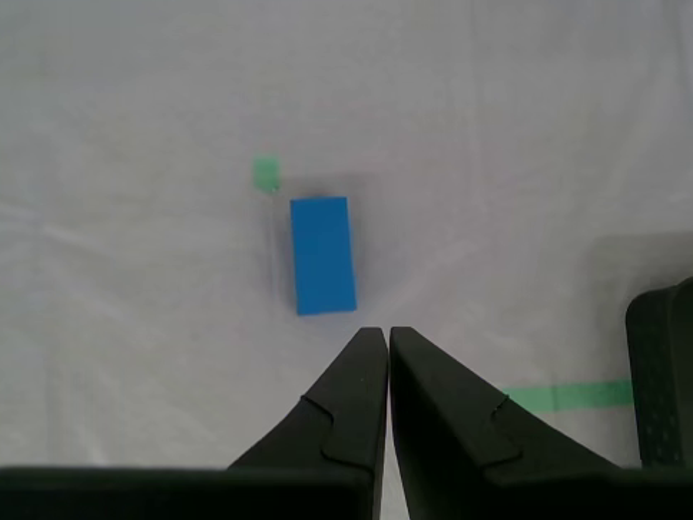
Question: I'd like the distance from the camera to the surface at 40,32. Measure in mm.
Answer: 424 mm

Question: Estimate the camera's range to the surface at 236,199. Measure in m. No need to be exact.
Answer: 0.42 m

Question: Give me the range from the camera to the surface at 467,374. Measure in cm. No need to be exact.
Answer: 8 cm

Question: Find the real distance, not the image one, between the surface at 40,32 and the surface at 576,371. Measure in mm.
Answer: 479 mm

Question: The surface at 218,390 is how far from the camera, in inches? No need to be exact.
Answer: 16 in

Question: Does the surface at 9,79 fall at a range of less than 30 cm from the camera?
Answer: Nope

